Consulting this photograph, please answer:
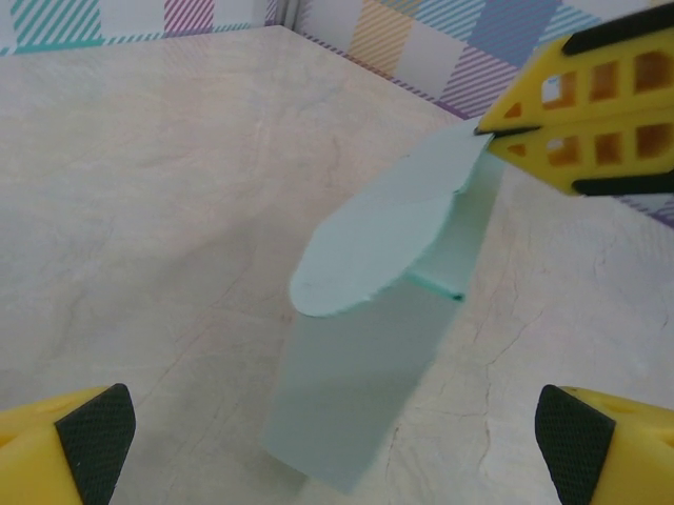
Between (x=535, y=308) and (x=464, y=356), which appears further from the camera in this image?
(x=535, y=308)

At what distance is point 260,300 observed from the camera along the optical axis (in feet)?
0.791

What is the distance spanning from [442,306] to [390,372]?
2.7 cm

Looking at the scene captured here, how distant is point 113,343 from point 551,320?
0.954 feet

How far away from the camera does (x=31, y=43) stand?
393 mm

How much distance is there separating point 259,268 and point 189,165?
11.4cm

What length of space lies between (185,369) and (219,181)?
159 millimetres

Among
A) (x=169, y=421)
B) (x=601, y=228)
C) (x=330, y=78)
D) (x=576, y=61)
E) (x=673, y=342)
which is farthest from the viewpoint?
(x=330, y=78)

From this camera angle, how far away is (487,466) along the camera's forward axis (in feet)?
0.678

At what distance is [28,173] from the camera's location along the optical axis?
260 millimetres

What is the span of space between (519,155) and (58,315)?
0.214 meters

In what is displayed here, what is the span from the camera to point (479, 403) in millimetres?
233

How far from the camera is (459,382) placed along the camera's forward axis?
0.240 m

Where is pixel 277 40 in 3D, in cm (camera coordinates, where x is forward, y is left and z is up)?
(58.8, 7.7, 30.5)

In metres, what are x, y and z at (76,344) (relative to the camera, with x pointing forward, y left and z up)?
(0.190, 0.118, -0.042)

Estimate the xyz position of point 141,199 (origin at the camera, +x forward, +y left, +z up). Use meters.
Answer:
(0.273, 0.125, 0.036)

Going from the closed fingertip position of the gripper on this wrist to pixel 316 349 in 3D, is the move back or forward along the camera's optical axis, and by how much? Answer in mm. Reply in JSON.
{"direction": "forward", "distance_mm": 27}

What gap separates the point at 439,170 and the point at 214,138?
0.278 meters

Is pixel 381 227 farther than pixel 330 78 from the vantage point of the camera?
No

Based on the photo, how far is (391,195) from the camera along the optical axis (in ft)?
0.364

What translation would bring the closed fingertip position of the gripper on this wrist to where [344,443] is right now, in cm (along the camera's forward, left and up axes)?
(4.8, -0.4, -3.0)

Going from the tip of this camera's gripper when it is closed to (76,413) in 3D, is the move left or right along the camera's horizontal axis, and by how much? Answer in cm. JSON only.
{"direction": "left", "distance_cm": 4.8}

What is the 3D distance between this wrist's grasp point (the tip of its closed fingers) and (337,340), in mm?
25

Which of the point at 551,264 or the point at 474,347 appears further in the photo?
the point at 551,264

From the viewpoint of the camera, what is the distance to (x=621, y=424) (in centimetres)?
7.0

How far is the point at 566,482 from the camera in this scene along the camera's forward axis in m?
0.083

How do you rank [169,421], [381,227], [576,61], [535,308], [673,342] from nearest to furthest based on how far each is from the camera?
[381,227] < [576,61] < [169,421] < [535,308] < [673,342]
